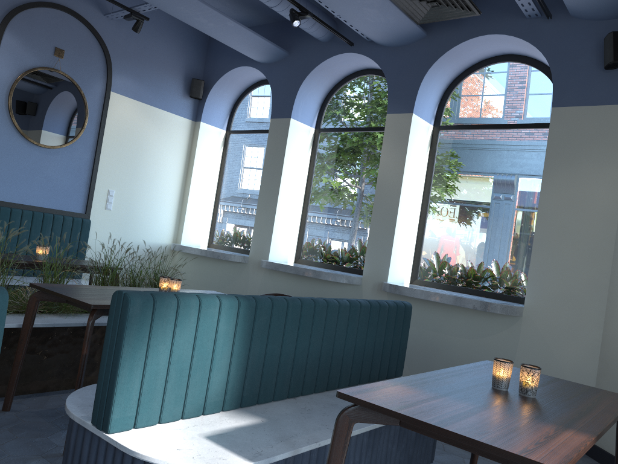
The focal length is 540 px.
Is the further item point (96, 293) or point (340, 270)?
point (340, 270)

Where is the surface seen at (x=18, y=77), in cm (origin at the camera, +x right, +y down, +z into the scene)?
(-298, -159, 549)

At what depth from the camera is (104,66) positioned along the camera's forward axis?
6223mm

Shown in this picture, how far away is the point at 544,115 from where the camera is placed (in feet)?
16.4

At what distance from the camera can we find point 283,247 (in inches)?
252

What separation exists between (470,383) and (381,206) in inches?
129

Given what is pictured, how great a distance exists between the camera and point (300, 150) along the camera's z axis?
6468 millimetres

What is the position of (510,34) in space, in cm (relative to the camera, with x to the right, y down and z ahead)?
(179, -176, 477)

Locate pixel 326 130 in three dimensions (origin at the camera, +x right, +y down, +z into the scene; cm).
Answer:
(21, -123, 653)

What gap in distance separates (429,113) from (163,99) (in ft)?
11.3

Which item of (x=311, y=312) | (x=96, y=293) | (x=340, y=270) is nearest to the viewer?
(x=311, y=312)

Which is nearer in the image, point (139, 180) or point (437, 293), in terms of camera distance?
point (437, 293)

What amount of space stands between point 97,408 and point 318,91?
5171 millimetres

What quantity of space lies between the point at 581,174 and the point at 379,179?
1.86m

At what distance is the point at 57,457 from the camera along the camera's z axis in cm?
263

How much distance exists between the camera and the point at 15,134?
5543 millimetres

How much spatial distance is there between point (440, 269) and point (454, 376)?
3.21 m

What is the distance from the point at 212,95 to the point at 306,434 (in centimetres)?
589

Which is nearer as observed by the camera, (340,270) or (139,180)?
(340,270)

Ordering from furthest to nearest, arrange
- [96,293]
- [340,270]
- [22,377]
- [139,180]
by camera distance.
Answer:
[139,180] → [340,270] → [22,377] → [96,293]

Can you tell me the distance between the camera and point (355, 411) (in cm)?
177

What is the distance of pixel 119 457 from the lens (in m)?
1.87

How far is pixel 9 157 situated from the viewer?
5.52 meters
